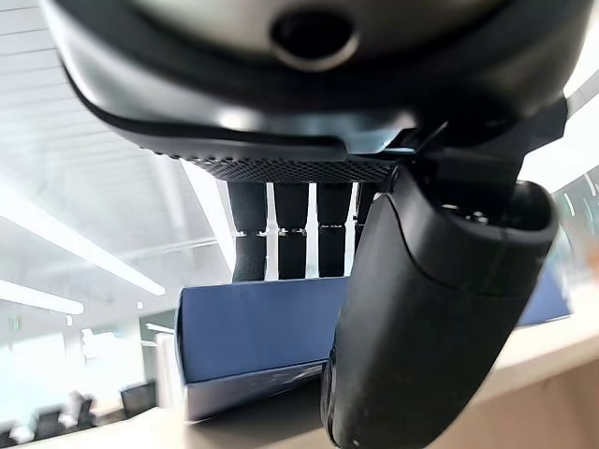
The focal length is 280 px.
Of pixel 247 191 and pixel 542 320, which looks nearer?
pixel 247 191

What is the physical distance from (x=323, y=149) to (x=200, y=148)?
0.028 metres

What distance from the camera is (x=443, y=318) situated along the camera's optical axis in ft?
0.200

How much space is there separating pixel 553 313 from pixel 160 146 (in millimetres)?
239

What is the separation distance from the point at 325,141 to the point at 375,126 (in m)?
0.012

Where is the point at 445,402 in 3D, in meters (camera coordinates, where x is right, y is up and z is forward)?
(0.034, -0.043, 0.073)

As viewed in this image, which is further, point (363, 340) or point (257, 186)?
point (257, 186)

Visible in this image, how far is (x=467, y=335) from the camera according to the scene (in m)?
0.062

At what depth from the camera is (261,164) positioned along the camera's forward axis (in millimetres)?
86

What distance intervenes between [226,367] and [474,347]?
79mm

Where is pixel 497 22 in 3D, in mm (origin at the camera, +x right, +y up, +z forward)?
(27, 31, 41)

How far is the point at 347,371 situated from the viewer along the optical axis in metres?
0.081

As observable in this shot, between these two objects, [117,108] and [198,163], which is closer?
[117,108]

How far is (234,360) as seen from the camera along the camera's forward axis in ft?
0.334

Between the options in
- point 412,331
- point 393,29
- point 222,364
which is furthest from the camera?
point 222,364

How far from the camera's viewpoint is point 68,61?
0.049m

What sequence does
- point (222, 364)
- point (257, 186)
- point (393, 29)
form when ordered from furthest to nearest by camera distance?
point (257, 186) > point (222, 364) > point (393, 29)

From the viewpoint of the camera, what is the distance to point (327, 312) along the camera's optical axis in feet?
0.373

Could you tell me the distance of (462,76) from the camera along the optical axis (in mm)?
47

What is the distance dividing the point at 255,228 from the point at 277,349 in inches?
2.49

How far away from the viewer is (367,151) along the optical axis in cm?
6.4

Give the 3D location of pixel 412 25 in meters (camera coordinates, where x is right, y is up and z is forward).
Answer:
(0.015, 0.032, 0.043)
